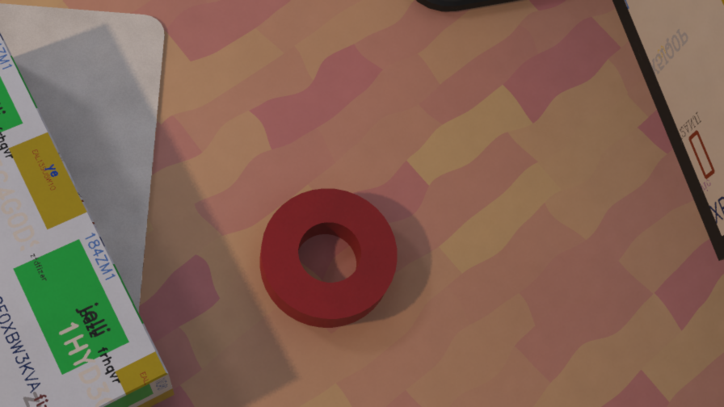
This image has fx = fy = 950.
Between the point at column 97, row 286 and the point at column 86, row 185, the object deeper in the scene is the point at column 86, row 185.
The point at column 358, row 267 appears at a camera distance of 0.481 m.
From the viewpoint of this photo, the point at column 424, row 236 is 0.513 m away.
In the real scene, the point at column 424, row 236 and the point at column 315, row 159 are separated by 0.072 m, point to point.
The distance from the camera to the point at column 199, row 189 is 0.505 m.
